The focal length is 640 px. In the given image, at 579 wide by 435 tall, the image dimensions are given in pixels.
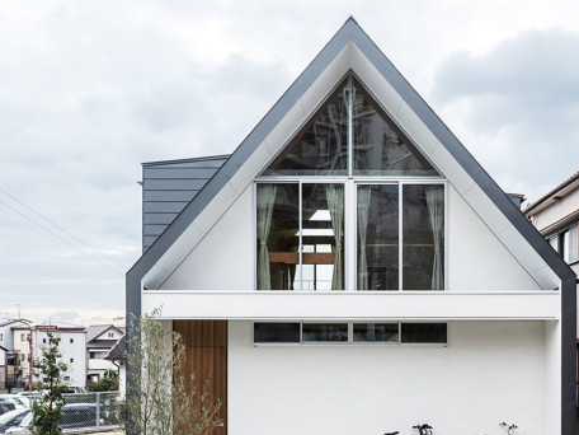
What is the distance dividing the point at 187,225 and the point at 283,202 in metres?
1.80

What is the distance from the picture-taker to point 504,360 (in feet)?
35.3

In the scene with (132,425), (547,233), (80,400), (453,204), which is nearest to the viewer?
(132,425)

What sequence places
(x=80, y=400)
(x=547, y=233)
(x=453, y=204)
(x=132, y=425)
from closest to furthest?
(x=132, y=425), (x=453, y=204), (x=547, y=233), (x=80, y=400)

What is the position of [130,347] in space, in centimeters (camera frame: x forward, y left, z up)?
(956, 234, -193)

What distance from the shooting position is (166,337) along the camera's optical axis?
9.22m

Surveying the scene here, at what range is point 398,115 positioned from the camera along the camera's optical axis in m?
11.0

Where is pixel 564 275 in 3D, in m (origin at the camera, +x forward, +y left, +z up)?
(9.92, -4.40, -0.92)

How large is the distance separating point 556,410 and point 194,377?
6.06 metres

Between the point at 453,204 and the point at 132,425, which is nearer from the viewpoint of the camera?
the point at 132,425

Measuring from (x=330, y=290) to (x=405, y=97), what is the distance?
3351 mm

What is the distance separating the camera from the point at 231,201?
36.7 ft

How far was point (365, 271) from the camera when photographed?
433 inches

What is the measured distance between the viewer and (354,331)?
11036 mm

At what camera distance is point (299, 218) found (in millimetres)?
11208

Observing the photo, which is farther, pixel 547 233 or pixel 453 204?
pixel 547 233

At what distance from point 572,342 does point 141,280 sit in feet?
22.8

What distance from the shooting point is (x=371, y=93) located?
11.2 metres

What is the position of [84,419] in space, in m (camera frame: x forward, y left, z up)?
(20.98, 6.66, -6.56)

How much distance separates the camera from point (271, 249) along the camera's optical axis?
11192 mm

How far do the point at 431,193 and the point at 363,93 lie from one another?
2088mm

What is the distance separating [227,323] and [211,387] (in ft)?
3.69

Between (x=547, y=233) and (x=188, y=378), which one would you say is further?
(x=547, y=233)
